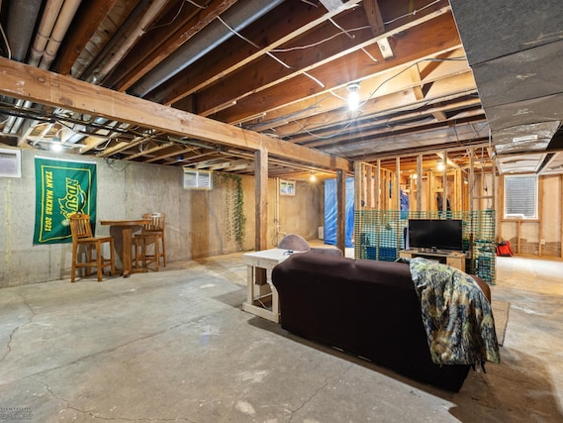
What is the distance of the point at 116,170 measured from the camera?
535cm

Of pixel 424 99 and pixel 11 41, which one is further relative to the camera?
pixel 424 99

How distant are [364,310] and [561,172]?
284 inches

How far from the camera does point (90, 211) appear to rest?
4996 mm

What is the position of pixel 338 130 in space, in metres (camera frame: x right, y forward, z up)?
(0.87, 3.92, 1.22)

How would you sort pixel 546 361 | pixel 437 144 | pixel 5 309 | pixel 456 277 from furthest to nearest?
1. pixel 437 144
2. pixel 5 309
3. pixel 546 361
4. pixel 456 277

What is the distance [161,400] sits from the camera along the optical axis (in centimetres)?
163

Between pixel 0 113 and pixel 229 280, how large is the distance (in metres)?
3.38

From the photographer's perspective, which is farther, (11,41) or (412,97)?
(412,97)

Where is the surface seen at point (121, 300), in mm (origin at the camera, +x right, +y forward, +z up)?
(-2064, 3481, -1152)

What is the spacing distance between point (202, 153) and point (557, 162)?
633 centimetres

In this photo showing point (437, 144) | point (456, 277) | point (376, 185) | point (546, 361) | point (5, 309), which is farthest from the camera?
point (376, 185)

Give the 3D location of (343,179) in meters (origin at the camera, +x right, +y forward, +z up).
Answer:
(1.35, 5.62, 0.68)

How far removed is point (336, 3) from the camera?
1.39 m

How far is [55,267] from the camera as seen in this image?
4.66m

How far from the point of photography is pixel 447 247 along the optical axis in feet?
13.5

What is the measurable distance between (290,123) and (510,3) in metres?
2.96

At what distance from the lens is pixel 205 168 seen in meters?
6.76

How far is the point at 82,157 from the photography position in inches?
196

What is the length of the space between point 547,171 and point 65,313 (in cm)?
892

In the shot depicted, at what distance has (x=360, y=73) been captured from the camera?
2.18m

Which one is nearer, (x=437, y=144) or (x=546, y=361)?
(x=546, y=361)

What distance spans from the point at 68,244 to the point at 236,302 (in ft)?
11.7
